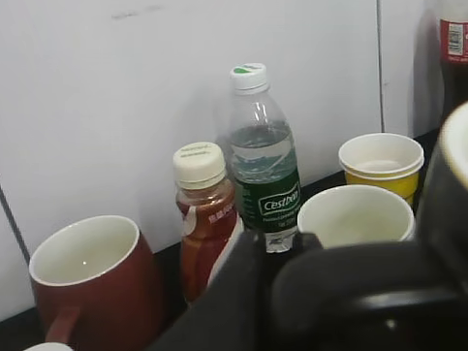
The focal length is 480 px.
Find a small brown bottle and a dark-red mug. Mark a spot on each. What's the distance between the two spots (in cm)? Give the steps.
Small brown bottle: pixel (205, 215), depth ≈ 28.5 cm
Dark-red mug: pixel (93, 287), depth ≈ 31.1 cm
Offset across the image ≈ 9.1 cm
Depth offset = 31.1 − 28.5 = 2.6 cm
Straight-line distance = √(offset across the image² + depth offset²) = √(9.1² + 2.6²) = 9.5 cm
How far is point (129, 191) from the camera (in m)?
0.430
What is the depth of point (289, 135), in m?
0.406
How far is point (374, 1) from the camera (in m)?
0.503
